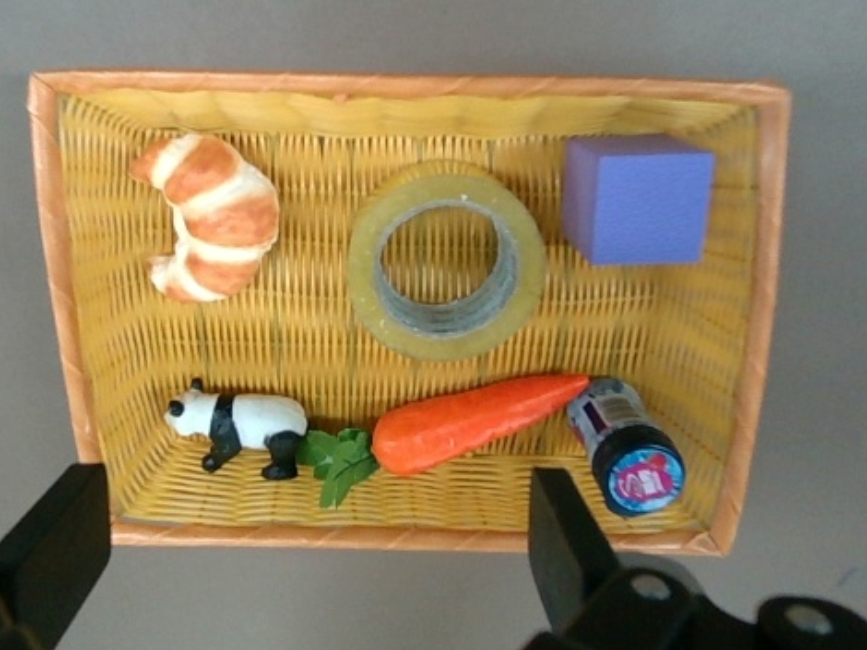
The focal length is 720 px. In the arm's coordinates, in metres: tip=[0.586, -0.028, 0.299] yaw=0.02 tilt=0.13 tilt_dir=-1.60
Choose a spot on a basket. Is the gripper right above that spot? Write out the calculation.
Basket: pixel (683, 331)
Spot straight below the gripper: (347, 257)
Offset right in the picture ≈ 0.207 m
Offset up in the picture ≈ -0.059 m
Picture right, in the arm's axes = (cos(yaw), sin(yaw)) = (cos(0.02), sin(0.02)) = (1.000, 0.020)
Picture up, in the arm's axes = (-sin(yaw), cos(yaw)) = (-0.020, 1.000)
Move = offset right × picture right + offset up × picture up = 0.207 × (1.000, 0.020) + (-0.059) × (-0.020, 1.000) = (0.208, -0.055) m
New position = tip + move = (0.586, -0.028) + (0.208, -0.055) = (0.794, -0.083) m
Distance to move = √(0.208² + (-0.055)²) = 0.215 m
Lined up (within 0.02 m)? 0.215 ≥ 0.02, so no
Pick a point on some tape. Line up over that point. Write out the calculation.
Tape: pixel (454, 331)
Spot straight below the gripper: (347, 257)
Offset right in the picture ≈ 0.060 m
Offset up in the picture ≈ -0.046 m
Picture right, in the arm's axes = (cos(yaw), sin(yaw)) = (cos(0.02), sin(0.02)) = (1.000, 0.020)
Picture up, in the arm's axes = (-sin(yaw), cos(yaw)) = (-0.020, 1.000)
Move = offset right × picture right + offset up × picture up = 0.060 × (1.000, 0.020) + (-0.046) × (-0.020, 1.000) = (0.061, -0.045) m
New position = tip + move = (0.586, -0.028) + (0.061, -0.045) = (0.647, -0.073) m
Distance to move = √(0.061² + (-0.045)²) = 0.076 m
Already lined up (within 0.02 m)? 0.076 ≥ 0.02, so no
